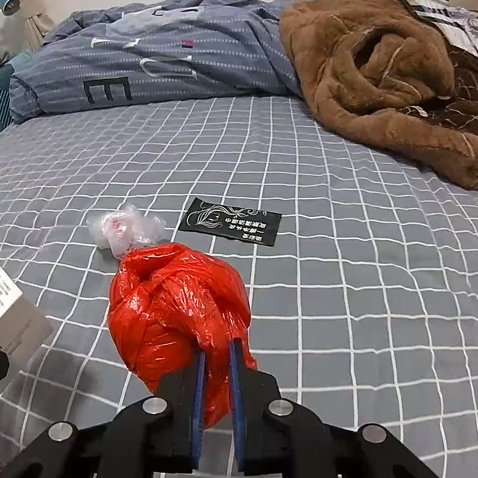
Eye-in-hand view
Physically, the black packet at (241, 224) is about 5in in length.
The real-world distance between the grey checked sheet at (420, 305) and the black packet at (241, 224) is approximately 9in.
